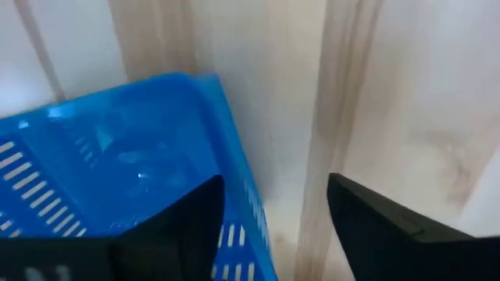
In this image, is the blue basket at 96,151 less than 27 centimetres from the tips of the fingers?
1) No 2) Yes
2)
